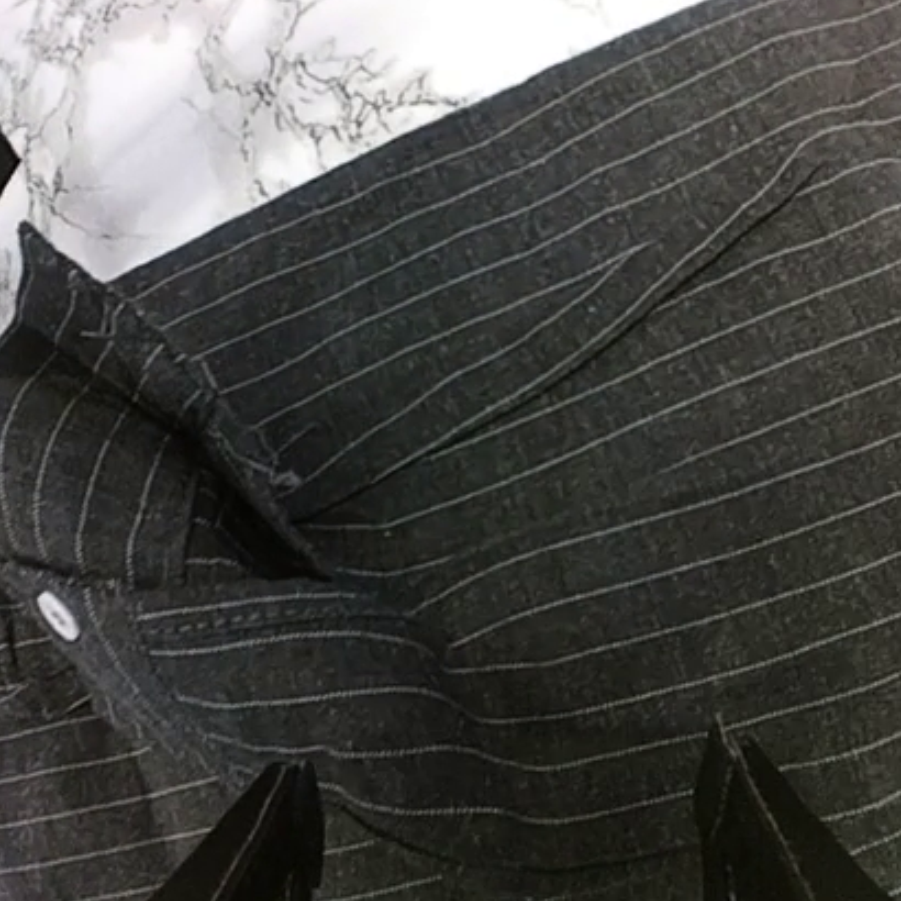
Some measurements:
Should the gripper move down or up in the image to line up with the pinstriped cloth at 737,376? up
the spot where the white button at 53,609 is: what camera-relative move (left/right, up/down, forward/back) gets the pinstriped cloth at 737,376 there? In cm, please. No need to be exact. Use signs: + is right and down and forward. -14, 5, -2
